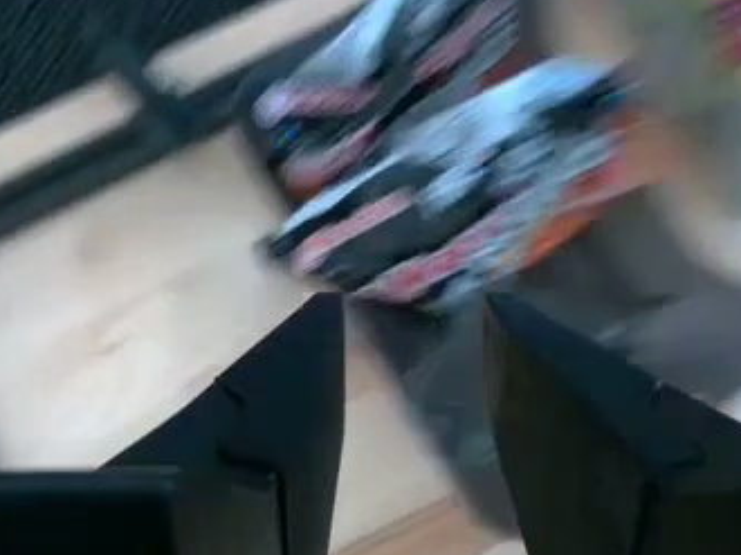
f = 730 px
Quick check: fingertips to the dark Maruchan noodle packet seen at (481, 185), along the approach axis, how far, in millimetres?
130 millimetres
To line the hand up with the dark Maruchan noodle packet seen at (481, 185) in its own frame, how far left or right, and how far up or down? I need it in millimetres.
34 millimetres right; 22 millimetres down
